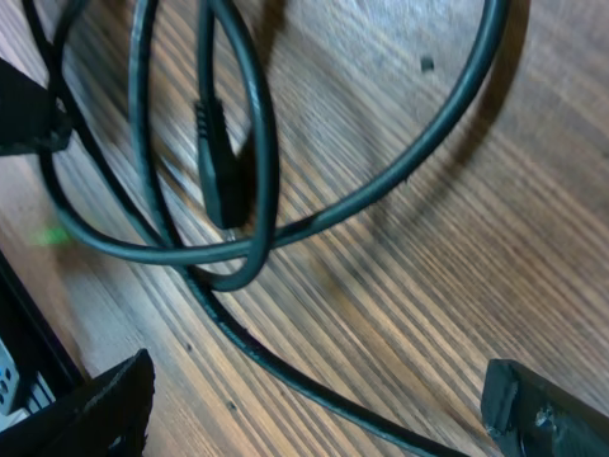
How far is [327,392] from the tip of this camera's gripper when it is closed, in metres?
0.06

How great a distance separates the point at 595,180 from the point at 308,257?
0.284 ft

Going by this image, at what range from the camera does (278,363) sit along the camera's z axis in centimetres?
15.8

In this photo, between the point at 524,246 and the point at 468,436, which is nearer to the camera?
the point at 524,246

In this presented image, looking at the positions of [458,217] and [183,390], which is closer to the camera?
[458,217]

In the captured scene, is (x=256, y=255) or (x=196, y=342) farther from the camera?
(x=196, y=342)

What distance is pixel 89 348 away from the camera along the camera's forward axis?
255 mm

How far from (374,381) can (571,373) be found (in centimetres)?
6.0

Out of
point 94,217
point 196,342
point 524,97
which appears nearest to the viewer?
point 524,97

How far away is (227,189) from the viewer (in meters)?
0.14

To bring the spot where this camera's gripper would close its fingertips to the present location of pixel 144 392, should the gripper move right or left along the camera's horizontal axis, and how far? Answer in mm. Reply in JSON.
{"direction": "left", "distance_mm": 40}

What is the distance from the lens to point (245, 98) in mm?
144

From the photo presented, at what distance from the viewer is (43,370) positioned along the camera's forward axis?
262 mm

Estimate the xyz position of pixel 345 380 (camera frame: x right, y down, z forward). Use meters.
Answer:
(0.015, 0.054, 0.147)

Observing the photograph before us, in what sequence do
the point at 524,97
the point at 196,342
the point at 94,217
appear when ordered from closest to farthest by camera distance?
the point at 524,97 → the point at 196,342 → the point at 94,217

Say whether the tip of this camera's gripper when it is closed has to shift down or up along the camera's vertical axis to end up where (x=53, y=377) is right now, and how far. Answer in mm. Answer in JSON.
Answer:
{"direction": "down", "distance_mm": 58}

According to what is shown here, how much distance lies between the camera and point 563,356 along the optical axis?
104 mm

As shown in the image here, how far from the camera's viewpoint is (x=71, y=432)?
0.218 feet

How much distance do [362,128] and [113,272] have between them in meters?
0.16

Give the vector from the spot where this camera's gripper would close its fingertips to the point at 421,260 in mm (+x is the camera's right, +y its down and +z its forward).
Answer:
(30, -25, 26)

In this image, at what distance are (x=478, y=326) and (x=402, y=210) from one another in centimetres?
4.0

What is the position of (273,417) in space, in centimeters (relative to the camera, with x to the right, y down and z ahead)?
(-1.3, 7.9, 17.4)

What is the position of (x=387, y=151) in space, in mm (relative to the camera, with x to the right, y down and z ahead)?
(24, -22, 119)

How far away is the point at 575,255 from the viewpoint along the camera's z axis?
9.7 centimetres

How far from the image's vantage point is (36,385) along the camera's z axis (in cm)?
25.9

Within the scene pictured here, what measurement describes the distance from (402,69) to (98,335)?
0.738ft
